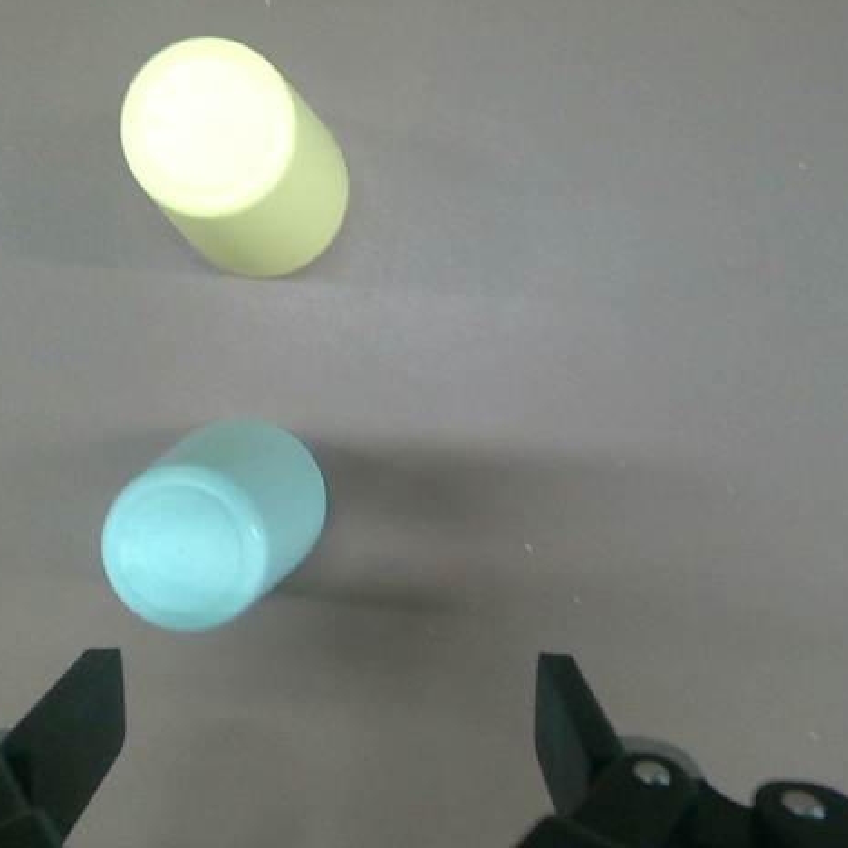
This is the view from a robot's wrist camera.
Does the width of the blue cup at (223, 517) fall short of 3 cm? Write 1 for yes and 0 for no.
0
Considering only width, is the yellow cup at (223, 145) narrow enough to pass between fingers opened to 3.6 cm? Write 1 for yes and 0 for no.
0
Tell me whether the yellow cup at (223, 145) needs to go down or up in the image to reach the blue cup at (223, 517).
down
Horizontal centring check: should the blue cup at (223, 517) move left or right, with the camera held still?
right
